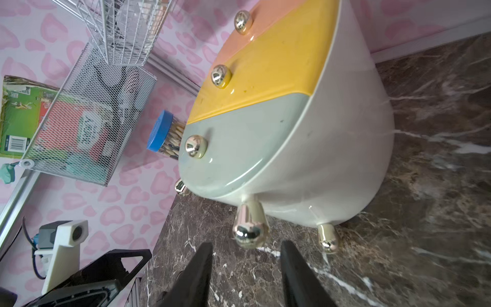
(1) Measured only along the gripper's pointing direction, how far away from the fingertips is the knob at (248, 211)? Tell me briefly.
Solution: Estimated 17 millimetres.
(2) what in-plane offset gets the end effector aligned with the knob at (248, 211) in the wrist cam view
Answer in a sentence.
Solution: That's 2 millimetres right and 11 millimetres up.
